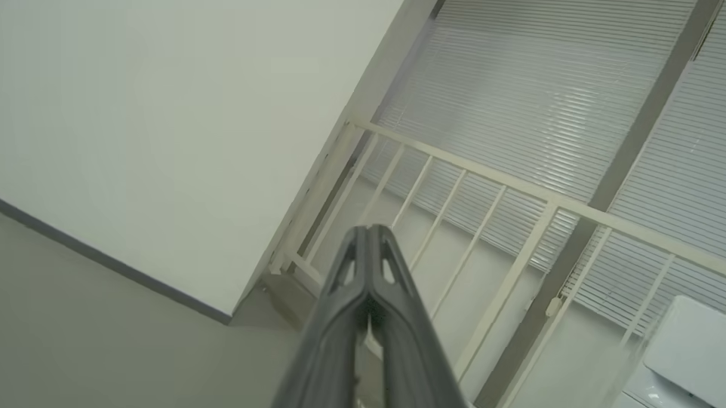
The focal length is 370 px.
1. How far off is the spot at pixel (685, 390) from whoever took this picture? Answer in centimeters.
41.1 cm
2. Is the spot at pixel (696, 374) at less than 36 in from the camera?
Yes
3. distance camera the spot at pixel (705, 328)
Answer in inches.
16.6 in
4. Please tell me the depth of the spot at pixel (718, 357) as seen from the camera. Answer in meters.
0.407 m
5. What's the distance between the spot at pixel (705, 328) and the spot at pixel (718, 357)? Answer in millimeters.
34 mm
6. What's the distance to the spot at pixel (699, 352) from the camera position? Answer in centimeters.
41.7 cm
